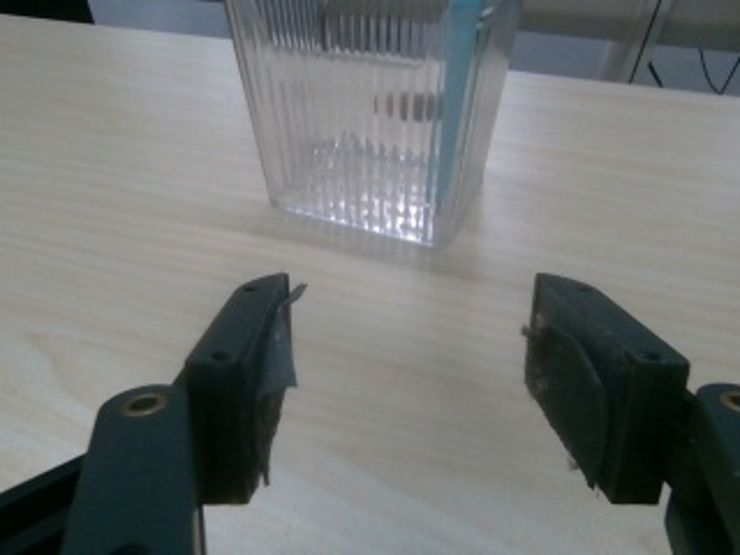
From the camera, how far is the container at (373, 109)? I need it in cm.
About 19.9 centimetres.
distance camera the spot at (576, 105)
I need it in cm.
It's about 35.5 centimetres away.
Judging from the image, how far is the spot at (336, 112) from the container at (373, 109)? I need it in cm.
roughly 1.7 centimetres
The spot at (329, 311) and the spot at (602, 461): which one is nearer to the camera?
Looks like the spot at (602, 461).
